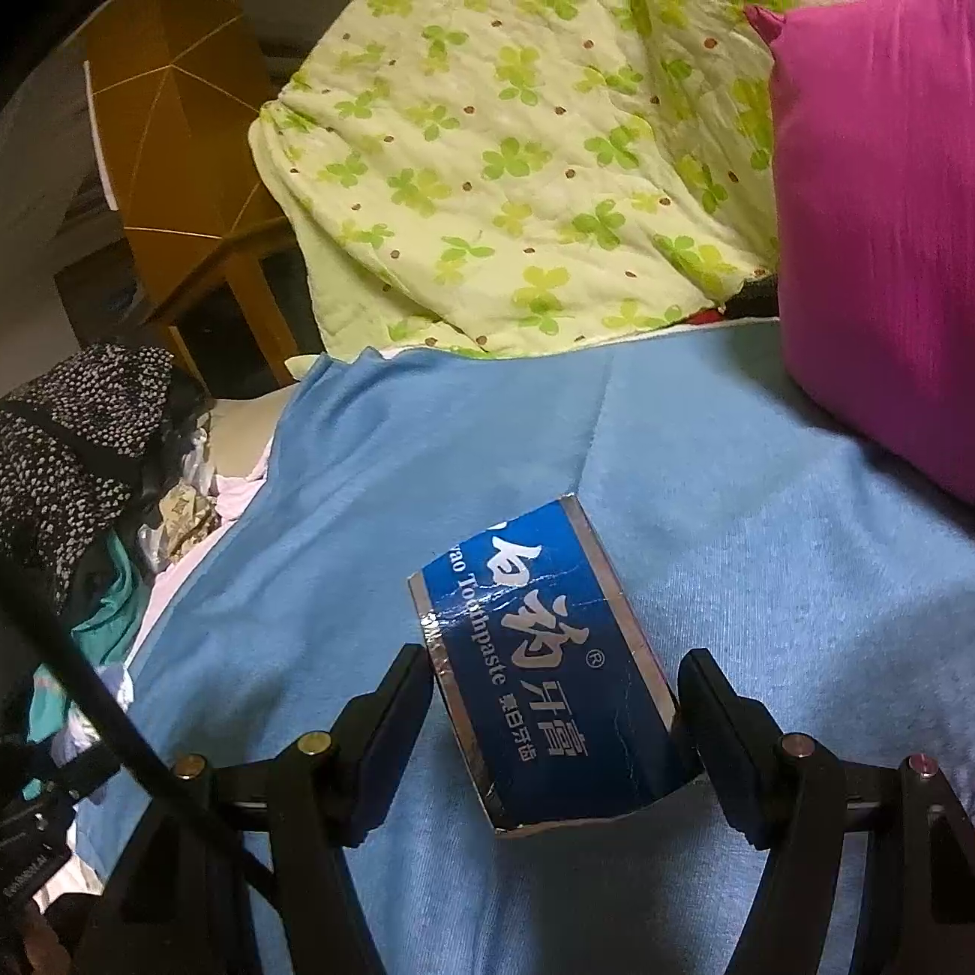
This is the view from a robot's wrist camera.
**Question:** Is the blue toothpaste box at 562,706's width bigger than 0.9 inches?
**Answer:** Yes

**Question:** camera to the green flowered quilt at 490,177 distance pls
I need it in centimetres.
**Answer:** 67.4

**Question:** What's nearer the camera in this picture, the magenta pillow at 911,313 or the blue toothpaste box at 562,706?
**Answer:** blue toothpaste box

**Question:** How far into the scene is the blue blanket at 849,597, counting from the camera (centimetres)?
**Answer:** 20.8

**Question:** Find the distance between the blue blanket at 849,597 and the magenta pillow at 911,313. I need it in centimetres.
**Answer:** 16.3

